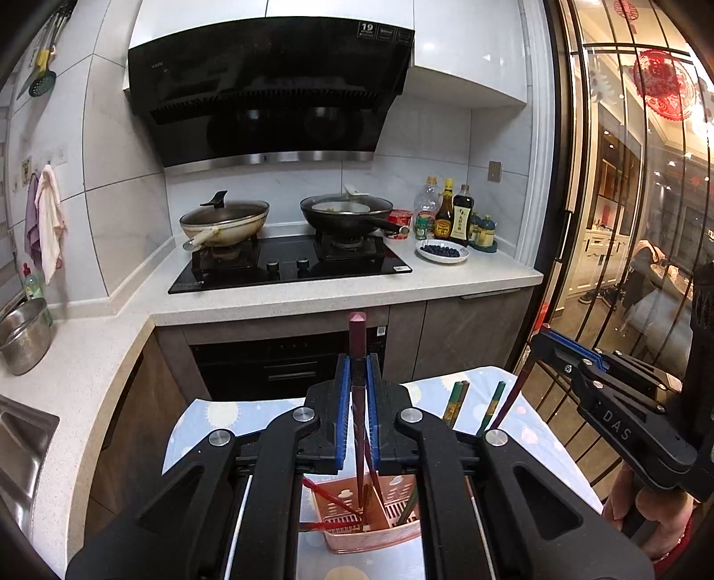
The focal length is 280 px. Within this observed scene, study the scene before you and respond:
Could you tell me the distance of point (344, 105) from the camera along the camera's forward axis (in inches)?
33.01

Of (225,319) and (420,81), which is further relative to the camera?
(420,81)

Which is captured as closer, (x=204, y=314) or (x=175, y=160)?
(x=204, y=314)

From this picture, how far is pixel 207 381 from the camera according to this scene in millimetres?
741

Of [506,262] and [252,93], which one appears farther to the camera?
[506,262]

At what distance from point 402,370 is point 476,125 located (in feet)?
3.90

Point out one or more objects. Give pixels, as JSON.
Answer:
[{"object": "chopstick", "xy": [357, 357]}, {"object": "pink utensil basket", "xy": [370, 531]}]

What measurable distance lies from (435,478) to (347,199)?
90.6 centimetres

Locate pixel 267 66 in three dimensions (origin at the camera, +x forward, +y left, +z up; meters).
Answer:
(0.567, 0.260, 0.646)

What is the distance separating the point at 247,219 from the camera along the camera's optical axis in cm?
77.0

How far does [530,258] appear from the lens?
940 millimetres

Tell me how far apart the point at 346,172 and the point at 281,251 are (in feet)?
1.51

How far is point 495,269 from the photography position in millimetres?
907

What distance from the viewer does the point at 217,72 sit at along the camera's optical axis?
0.53m

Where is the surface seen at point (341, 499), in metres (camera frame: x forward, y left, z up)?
(0.233, 0.018, -0.227)

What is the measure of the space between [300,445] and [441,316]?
825 millimetres

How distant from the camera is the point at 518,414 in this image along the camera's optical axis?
429 mm

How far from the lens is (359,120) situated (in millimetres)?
897
